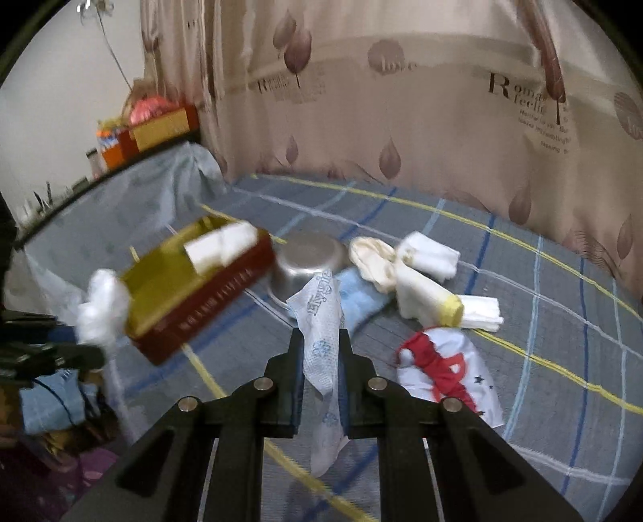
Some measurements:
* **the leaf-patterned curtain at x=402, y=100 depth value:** 36.6 centimetres.
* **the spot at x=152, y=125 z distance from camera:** 67.3 centimetres.
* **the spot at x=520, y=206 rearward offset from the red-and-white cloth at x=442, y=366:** 14.6 centimetres.
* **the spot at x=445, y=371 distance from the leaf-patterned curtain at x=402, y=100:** 45.2 centimetres.
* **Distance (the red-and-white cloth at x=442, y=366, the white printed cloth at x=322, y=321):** 13.8 centimetres.
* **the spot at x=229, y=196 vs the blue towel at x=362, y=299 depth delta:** 36.8 centimetres.
